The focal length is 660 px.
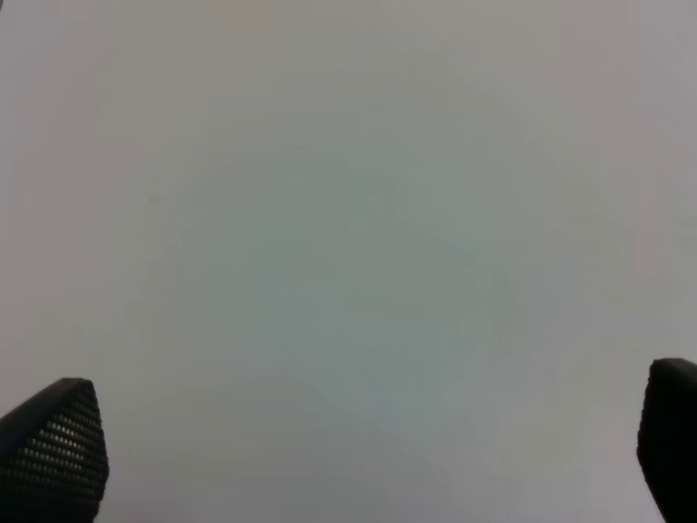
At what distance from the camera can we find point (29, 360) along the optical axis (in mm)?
391

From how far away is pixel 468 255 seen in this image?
41.9 centimetres

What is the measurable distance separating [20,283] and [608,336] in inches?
14.05

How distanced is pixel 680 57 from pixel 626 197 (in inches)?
5.79

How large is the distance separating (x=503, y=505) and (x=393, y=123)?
0.268m

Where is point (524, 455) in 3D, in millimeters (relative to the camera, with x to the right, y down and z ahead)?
(91, 102, 353)

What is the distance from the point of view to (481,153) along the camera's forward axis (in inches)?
18.24

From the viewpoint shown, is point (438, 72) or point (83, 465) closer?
point (83, 465)

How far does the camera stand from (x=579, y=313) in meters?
0.396

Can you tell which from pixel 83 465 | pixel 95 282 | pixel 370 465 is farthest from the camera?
pixel 95 282

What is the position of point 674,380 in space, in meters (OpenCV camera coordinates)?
(0.052, 0.019, 0.108)

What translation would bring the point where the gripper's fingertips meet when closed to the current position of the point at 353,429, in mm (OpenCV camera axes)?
(-3, 63, 243)

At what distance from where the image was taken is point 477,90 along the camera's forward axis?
494 mm

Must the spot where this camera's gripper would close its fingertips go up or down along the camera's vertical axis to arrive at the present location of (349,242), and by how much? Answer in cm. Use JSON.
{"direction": "up", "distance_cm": 4.1}

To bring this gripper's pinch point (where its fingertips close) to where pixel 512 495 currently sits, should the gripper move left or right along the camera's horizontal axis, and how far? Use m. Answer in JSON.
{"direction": "right", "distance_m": 0.078}

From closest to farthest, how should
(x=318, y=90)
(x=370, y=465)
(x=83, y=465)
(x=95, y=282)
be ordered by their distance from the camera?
(x=83, y=465), (x=370, y=465), (x=95, y=282), (x=318, y=90)

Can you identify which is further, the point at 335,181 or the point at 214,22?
the point at 214,22

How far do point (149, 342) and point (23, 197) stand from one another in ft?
0.481

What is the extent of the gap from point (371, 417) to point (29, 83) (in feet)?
1.194

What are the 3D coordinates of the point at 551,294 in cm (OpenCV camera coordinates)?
(12.1, 1.9, 40.3)

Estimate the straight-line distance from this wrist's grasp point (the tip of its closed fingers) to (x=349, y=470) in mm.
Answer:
245

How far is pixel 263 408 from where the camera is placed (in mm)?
371

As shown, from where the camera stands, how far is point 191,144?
47.2 centimetres

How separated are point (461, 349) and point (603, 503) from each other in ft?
0.351

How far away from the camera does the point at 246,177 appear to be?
1.498ft

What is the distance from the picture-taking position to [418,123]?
0.479 meters

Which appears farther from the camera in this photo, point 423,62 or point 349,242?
point 423,62
